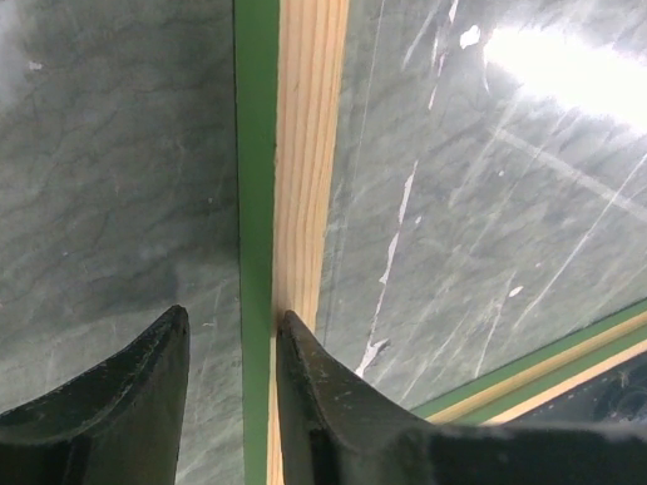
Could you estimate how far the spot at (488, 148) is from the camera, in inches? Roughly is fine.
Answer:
The camera is 8 in from the spot at (488, 148).
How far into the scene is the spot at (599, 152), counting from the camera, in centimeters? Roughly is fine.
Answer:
Close to 23 cm.
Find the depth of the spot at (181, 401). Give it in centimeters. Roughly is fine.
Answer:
13 cm or so.
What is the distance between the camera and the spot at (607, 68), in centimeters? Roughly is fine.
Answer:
20 cm, roughly.
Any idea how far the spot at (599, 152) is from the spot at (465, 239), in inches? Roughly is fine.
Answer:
They're about 3 in apart.
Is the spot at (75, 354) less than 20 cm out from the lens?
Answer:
Yes.
